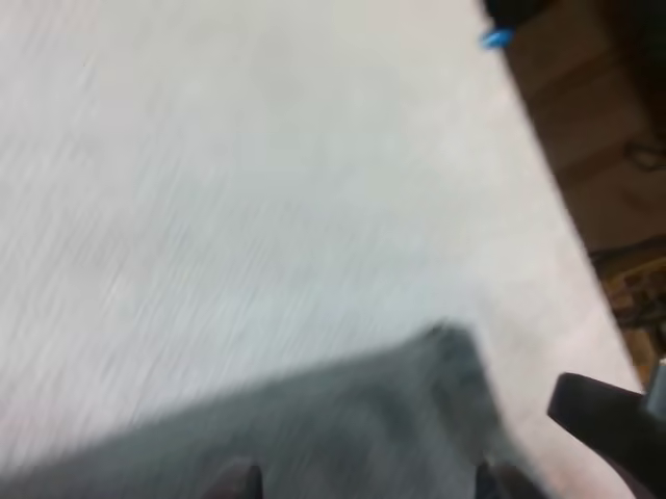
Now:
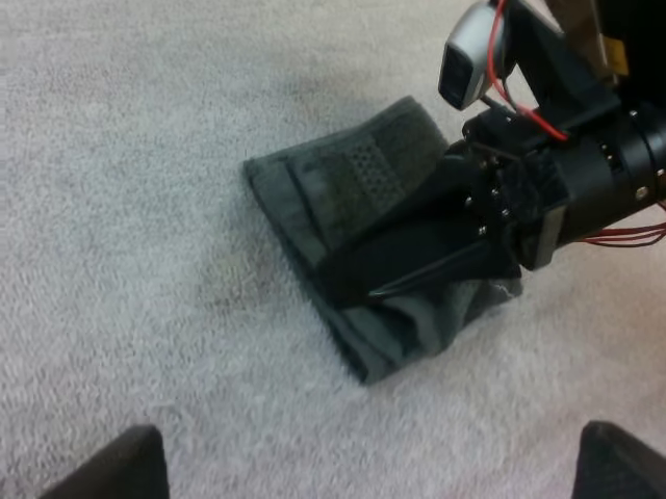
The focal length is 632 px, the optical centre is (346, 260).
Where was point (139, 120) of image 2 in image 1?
[217, 306]
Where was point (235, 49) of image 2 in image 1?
[319, 214]
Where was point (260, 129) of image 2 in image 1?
[343, 319]
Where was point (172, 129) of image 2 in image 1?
[253, 319]
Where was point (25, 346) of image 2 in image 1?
out of view
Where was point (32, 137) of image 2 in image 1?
[83, 333]
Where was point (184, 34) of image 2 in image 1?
[269, 192]
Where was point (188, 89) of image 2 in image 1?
[271, 264]
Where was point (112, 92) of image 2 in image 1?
[188, 265]
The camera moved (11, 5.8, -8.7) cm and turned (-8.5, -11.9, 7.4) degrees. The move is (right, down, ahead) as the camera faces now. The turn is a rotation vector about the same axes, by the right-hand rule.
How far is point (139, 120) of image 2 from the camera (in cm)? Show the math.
Same point in image 1: (217, 306)
Lens distortion: small
Corrected for the turn = (217, 306) rotated by (8.5, 11.9, -7.4) degrees = (351, 220)
Parallax in x = 351 − 139 = 212 px
Pixels from centre = 351 − 346 = 5 px
Depth = (focal length × move right − pixels from centre × move ahead) / parallax = (632 × 11 − 5 × (-8.7)) / 212 = (6952 − (-43.5)) / 212 = 6995.5 / 212 = 33.0 cm
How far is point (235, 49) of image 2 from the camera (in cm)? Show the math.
Same point in image 1: (319, 214)
Lens distortion: small
Corrected for the turn = (319, 214) rotated by (8.5, 11.9, -7.4) degrees = (440, 112)
Parallax in x = 440 − 235 = 205 px
Pixels from centre = 440 − 346 = 94 px
Depth = (focal length × move right − pixels from centre × move ahead) / parallax = (632 × 11 − 94 × (-8.7)) / 205 = (6952 − (-817.8)) / 205 = 7769.8 / 205 = 37.9 cm
